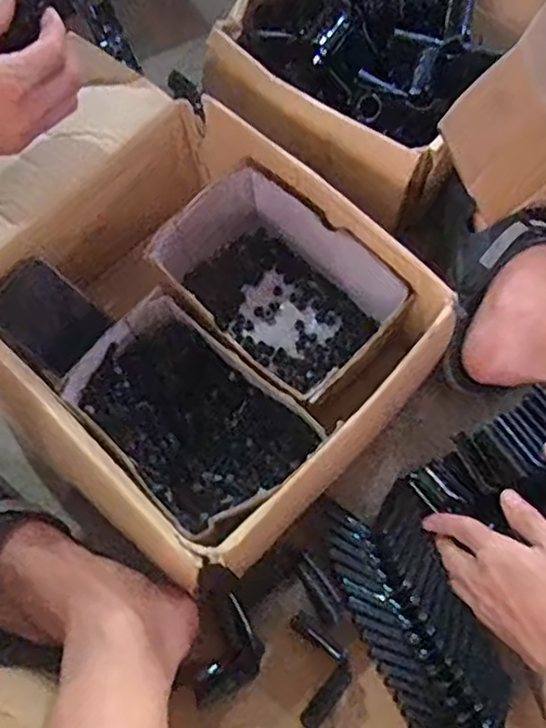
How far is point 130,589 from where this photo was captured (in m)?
0.52

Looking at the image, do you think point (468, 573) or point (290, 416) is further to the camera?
point (290, 416)

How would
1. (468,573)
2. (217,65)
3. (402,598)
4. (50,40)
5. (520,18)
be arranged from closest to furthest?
(50,40)
(468,573)
(402,598)
(217,65)
(520,18)

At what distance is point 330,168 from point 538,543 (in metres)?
0.39

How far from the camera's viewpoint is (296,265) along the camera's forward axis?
684 mm

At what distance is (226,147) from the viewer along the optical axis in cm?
64.3

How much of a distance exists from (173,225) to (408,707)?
1.488 feet

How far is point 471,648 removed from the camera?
1.760ft

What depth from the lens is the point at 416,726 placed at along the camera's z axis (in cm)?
53.6

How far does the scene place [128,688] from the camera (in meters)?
0.44

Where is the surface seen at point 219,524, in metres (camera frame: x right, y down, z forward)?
(-0.039, 0.118, 0.492)

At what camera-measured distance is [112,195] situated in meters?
0.61

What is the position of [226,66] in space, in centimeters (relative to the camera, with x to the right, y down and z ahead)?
(-4.8, -30.3, 65.9)

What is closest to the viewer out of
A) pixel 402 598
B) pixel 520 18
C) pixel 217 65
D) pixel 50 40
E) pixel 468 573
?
pixel 50 40

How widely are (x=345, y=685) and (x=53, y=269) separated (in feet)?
1.41

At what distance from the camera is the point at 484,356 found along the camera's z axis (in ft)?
1.94

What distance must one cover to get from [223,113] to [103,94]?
0.11 meters

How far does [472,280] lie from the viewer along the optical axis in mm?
615

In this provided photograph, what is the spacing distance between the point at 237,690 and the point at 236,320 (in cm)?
33.0

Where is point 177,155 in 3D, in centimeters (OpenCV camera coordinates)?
(-9.5, -20.7, 64.5)

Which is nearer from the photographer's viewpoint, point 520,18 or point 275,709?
point 275,709

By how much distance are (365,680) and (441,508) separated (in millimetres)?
154
